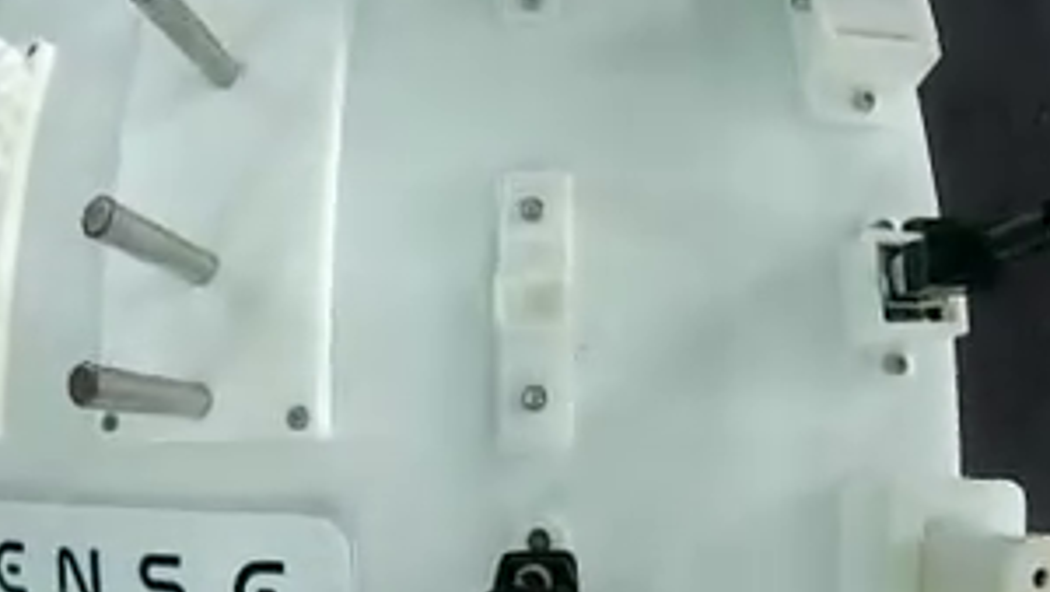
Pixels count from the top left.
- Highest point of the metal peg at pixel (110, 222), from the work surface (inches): 2.2
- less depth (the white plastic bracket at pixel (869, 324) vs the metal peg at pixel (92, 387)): metal peg
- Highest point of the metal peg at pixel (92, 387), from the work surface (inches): 2.2
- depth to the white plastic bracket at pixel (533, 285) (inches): 6.0
